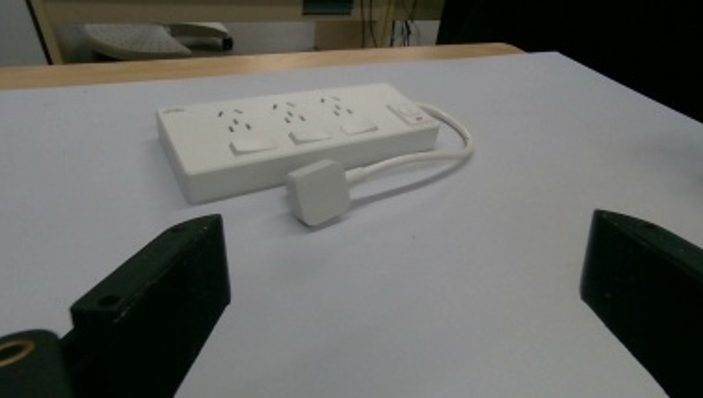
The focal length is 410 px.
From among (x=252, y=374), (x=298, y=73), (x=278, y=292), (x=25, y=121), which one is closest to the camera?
(x=252, y=374)

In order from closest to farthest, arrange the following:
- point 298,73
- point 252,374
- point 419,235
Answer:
point 252,374, point 419,235, point 298,73

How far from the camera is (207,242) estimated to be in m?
0.087

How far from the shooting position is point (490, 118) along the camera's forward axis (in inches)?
17.13

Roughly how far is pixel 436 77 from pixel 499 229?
272mm

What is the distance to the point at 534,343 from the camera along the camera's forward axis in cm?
22.0

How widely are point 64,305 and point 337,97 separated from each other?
0.252 metres

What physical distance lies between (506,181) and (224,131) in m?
0.234

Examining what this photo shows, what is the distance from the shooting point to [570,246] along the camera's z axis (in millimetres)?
289

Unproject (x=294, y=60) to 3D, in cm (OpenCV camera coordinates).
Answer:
(-7.3, -18.0, 52.9)

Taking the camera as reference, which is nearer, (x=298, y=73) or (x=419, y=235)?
(x=419, y=235)

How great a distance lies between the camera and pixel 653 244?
7.6 centimetres

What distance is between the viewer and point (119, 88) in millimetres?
367

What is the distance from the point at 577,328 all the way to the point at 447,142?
0.658 feet

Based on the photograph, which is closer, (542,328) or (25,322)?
(25,322)

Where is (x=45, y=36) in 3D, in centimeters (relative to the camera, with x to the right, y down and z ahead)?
(-89.9, -47.8, 121.5)

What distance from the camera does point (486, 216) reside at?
30.3 centimetres

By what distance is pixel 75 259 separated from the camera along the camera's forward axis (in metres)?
0.222

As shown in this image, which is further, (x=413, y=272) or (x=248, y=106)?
(x=248, y=106)

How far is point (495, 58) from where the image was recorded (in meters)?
0.599

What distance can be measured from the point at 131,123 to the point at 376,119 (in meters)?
0.199

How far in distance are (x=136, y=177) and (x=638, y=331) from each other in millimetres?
291

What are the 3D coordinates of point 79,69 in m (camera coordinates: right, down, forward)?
(-0.282, -0.134, 0.426)
